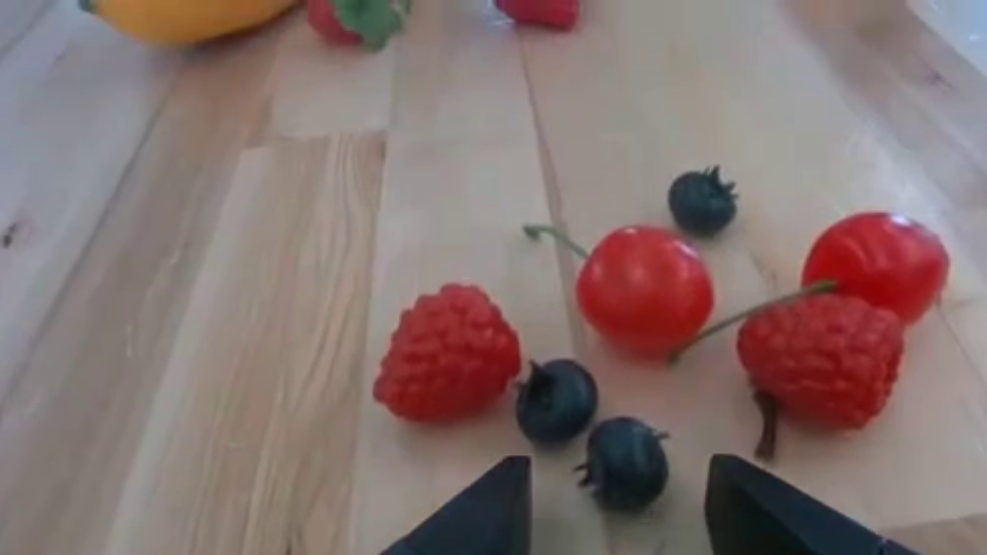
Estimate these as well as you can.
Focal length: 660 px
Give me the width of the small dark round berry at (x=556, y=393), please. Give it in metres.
0.014 m
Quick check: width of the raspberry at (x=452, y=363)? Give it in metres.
0.026 m
